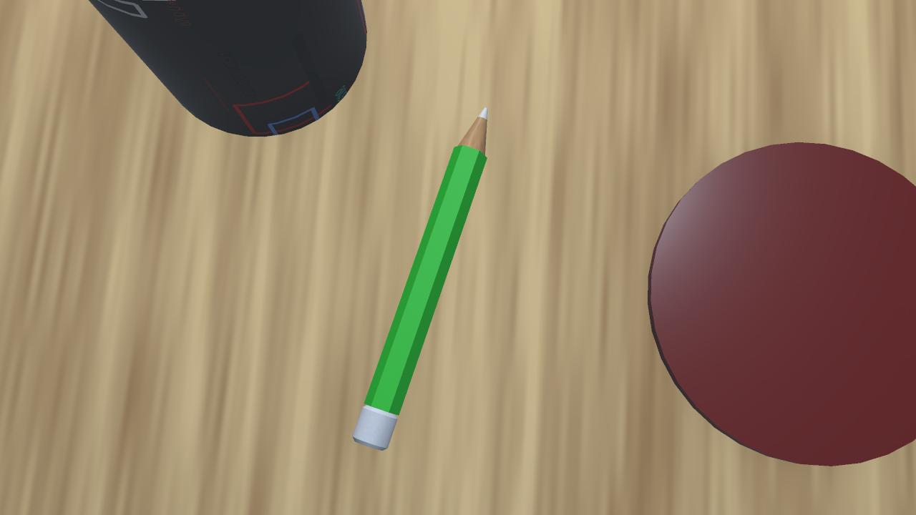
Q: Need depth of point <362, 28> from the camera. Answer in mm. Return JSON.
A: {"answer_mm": 226}
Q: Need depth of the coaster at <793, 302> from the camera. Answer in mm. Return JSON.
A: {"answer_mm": 224}
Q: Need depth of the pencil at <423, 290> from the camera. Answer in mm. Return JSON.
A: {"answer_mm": 219}
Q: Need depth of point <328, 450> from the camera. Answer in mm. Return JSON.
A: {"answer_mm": 220}
